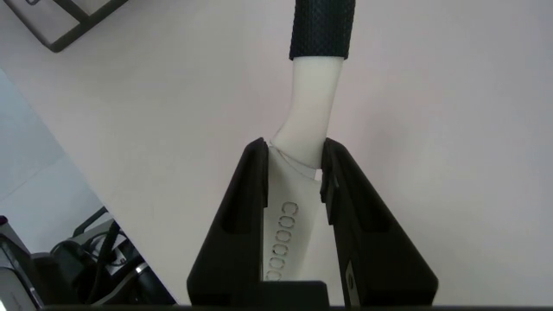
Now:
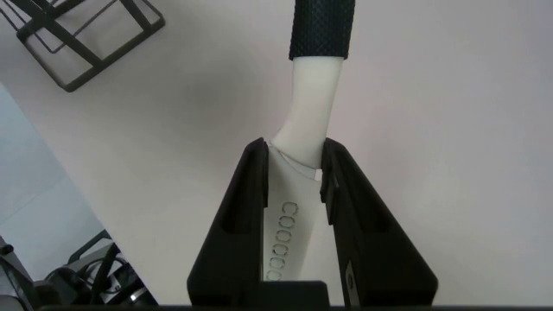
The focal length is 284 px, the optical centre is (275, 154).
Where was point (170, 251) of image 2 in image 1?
[170, 222]
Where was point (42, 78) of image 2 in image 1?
[25, 36]
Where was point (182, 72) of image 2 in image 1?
[179, 29]
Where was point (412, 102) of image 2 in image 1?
[434, 60]
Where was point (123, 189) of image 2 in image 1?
[119, 157]
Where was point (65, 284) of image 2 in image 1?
[70, 257]
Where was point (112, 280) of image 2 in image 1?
[117, 253]
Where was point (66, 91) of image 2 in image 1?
[52, 51]
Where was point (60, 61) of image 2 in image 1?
[41, 16]
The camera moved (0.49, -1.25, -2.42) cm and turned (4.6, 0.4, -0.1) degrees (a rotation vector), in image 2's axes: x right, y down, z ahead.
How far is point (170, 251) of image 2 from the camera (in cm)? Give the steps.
Match in image 1: (170, 222)
Lens distortion: small
With the camera's turn undone = (170, 222) rotated by (-4.6, -0.4, 0.1) degrees = (165, 247)
Shift in x = 165 − 170 = -5 px, too small to triangulate
Estimated depth ≈ 27.4 cm
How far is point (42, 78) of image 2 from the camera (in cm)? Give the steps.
Match in image 1: (25, 36)
Lens distortion: small
With the camera's turn undone = (25, 36) rotated by (-4.6, -0.4, 0.1) degrees = (29, 61)
Shift in y = 61 − 78 = -17 px
Pixels from centre = 61 − 154 = -93 px
Depth = (focal length × move down − pixels from centre × move ahead) ÷ shift = (284 × (-1.25) − (-93) × (-2.42)) ÷ (-17) = (-355 − 225.06) ÷ (-17) = -580.06 ÷ (-17) = 34.1 cm
